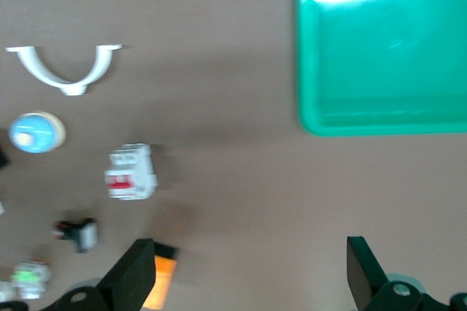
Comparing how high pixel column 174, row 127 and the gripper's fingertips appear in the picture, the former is higher.
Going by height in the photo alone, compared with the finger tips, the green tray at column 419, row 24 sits higher.
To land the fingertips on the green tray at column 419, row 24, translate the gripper 8.6 in to the right, 6.5 in up and 12.2 in forward.
